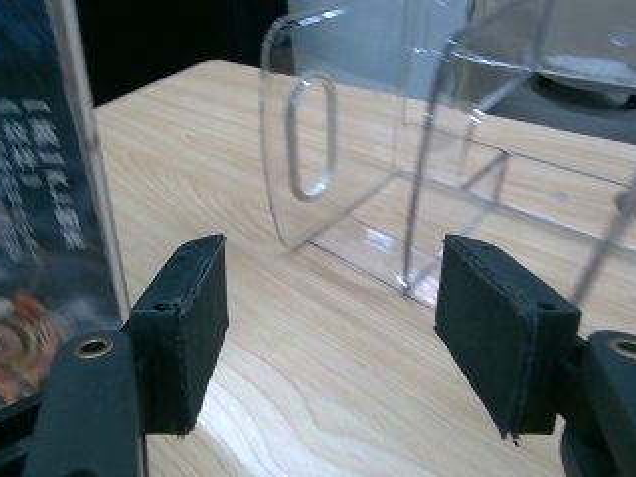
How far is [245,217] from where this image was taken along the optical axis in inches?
12.83

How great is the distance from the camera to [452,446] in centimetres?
19.3

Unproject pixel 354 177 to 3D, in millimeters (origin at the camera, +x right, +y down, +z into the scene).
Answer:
(26, -44, 313)

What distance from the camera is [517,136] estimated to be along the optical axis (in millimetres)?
389

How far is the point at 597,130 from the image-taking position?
1497 millimetres

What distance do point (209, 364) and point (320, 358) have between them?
0.492 ft

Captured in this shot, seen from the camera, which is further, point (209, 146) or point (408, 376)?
point (209, 146)

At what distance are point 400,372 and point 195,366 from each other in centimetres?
16.3

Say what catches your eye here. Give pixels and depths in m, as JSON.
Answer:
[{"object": "box", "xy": [434, 150], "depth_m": 0.204}]

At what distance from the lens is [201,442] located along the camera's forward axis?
0.20m

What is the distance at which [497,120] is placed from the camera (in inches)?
16.32

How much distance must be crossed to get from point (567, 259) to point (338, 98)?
0.566ft

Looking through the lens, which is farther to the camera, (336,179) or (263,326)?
(336,179)

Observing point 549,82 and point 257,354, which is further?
point 549,82

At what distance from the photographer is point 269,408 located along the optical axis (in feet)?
0.69

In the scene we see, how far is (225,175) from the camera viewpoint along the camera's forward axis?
1.225 feet

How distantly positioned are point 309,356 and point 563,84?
182.5 cm

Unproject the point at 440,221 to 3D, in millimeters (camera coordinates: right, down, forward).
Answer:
(85, -12, 306)
